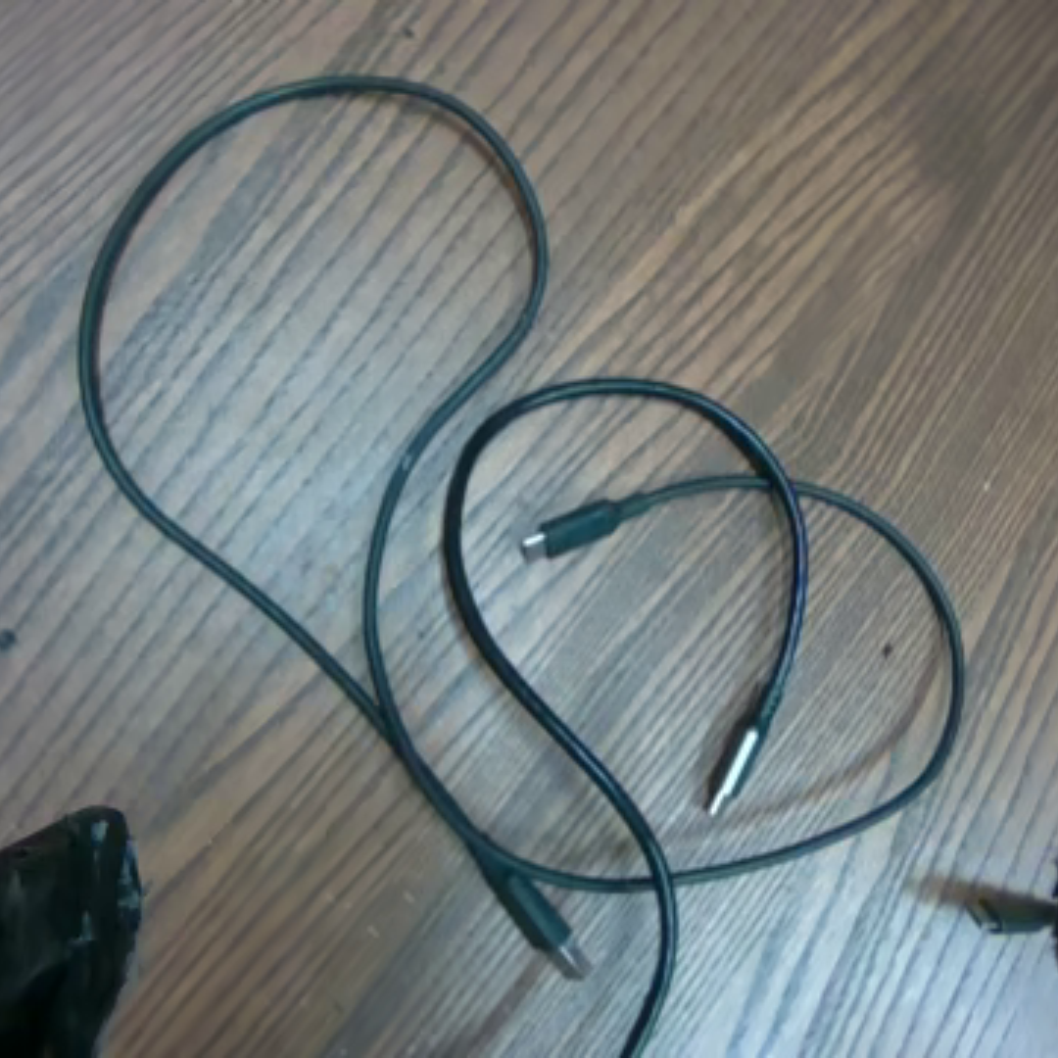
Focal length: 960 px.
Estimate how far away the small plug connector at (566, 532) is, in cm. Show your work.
Real span ≈ 3.3 cm
Edges: (522, 552), (622, 509)
Span in the image = √((622 − 522)² + (552 − 509)²) = 109 px
Depth = focal length × real span / span in the image = 960 × 3.3 / 109 = 29.1 cm
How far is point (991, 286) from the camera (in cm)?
34.3
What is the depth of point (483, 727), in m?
0.279
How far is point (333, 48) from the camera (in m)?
0.293
